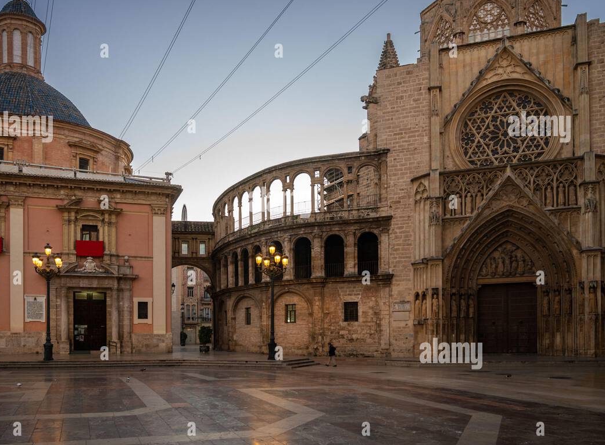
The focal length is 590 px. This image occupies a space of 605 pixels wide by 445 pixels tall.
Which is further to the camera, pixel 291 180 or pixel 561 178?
pixel 291 180

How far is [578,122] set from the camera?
32026 mm

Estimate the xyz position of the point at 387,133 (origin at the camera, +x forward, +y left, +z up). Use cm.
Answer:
(3599, -515, 537)

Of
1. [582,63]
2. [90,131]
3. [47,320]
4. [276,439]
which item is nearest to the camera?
[276,439]

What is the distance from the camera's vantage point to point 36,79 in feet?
135

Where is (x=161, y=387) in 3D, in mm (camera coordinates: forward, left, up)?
(16982, 4098, -4809)

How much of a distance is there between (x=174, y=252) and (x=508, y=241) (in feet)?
93.4

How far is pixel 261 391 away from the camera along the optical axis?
53.7 ft

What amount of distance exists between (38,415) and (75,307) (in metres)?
22.4

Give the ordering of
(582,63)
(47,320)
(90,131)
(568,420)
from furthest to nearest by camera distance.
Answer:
(90,131) → (582,63) → (47,320) → (568,420)

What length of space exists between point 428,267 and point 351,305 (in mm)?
5758

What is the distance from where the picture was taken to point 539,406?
13.7m

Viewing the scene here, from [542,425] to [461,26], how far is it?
115 feet

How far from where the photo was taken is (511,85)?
34122 millimetres

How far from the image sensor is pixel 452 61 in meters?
35.3

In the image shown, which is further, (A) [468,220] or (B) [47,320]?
(A) [468,220]

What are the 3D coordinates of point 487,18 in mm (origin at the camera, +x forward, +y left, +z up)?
(40570, -12505, 13738)

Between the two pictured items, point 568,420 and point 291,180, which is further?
point 291,180

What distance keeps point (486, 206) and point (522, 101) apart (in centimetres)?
673

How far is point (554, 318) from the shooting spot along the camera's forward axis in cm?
3121

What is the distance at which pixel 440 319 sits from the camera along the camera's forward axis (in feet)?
107

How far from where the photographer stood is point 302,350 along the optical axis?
37555mm

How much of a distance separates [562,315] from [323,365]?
12.6m
